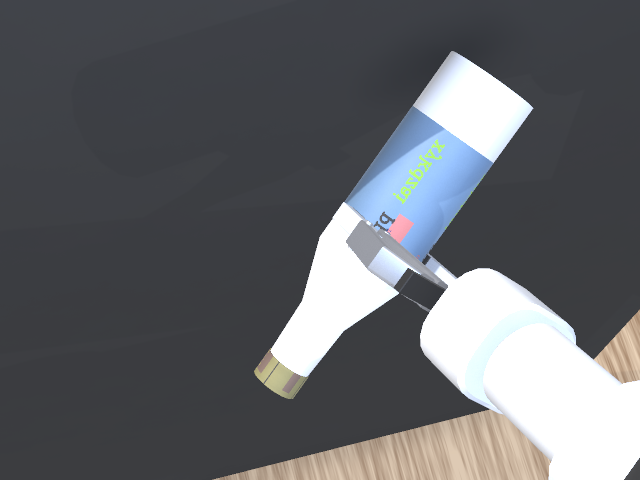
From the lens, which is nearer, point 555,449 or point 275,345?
point 555,449

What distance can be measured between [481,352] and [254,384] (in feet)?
2.397

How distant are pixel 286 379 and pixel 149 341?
372mm

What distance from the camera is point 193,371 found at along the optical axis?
119.8 centimetres

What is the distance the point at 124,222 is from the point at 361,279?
0.673ft

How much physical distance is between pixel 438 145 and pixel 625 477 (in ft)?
0.832

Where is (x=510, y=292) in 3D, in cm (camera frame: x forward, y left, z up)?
(60.6, -9.7, -2.7)

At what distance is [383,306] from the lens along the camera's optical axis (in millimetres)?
1165

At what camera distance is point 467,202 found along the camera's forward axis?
96.5cm

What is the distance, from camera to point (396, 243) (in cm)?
65.9

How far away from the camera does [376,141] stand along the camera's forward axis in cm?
81.4

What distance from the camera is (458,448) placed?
1.753m

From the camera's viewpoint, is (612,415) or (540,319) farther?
(540,319)

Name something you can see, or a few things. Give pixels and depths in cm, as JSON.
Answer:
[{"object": "bottle", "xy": [399, 206], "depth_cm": 69.7}]

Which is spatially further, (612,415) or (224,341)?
(224,341)

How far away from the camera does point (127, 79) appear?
656mm

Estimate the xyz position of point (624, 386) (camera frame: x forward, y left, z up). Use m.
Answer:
(0.531, -0.136, -0.065)

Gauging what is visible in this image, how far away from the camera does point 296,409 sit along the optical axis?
1.460 m
